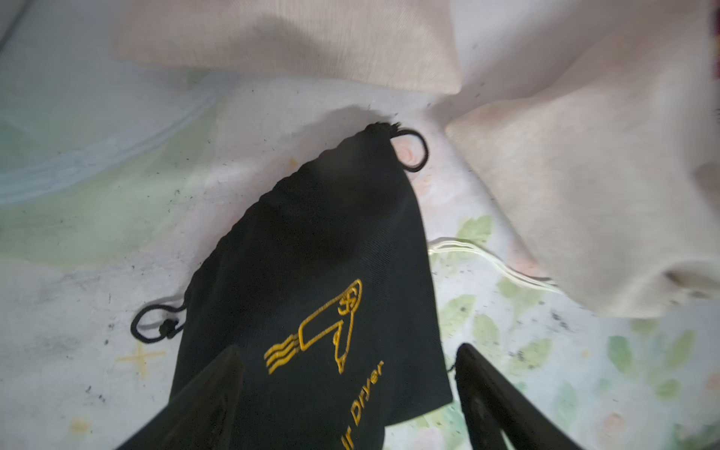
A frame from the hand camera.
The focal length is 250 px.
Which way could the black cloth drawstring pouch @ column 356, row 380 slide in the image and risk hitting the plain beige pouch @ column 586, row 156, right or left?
Right.
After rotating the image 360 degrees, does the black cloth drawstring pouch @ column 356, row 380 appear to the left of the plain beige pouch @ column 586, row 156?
Yes.
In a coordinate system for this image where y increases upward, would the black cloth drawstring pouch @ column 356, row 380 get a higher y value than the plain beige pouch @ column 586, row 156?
No.
